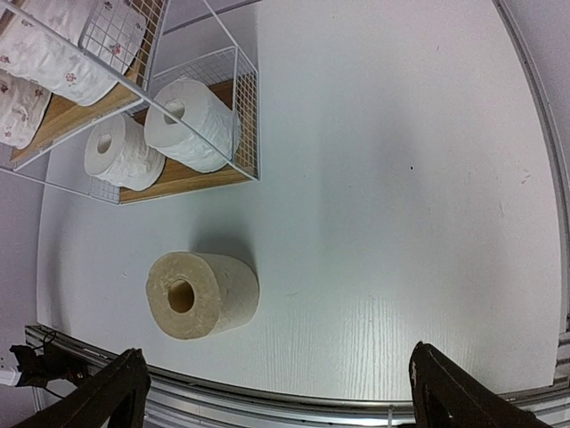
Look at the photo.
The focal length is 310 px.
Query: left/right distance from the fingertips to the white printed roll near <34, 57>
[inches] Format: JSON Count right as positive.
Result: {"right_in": -7.2}
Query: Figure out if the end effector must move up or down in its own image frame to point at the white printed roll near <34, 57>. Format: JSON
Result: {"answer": "up"}
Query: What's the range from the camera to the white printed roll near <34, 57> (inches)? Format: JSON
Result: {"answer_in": 6.3}
